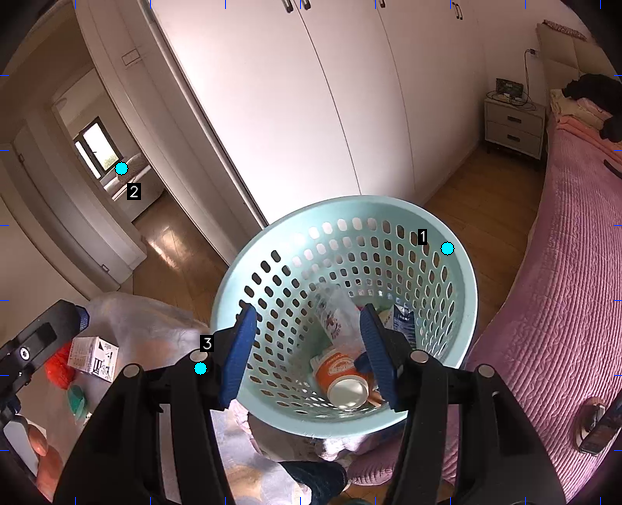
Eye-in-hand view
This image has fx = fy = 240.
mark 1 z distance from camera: 20.4 cm
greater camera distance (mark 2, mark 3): mark 2
